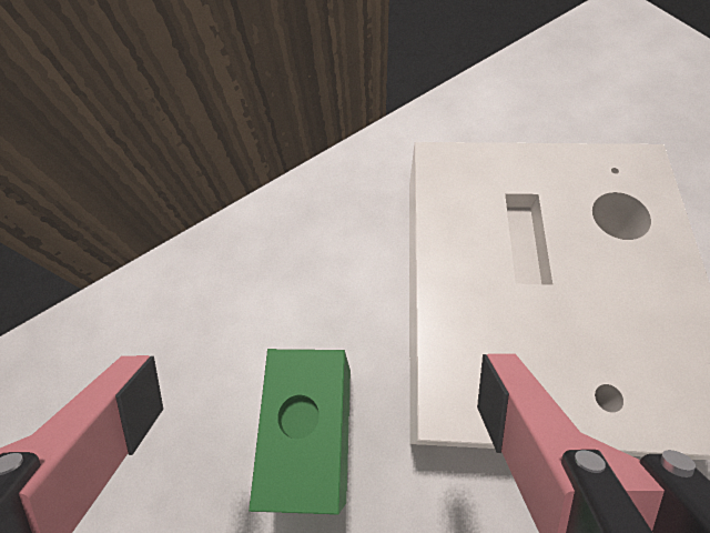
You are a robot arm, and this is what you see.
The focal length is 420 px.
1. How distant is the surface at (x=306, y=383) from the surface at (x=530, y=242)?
14.5 cm.
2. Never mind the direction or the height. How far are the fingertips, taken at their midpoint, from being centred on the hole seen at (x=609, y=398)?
11.9 cm.
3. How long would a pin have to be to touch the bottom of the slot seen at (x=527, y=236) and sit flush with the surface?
1.3 cm.
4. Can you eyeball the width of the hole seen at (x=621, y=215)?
3.0 cm.
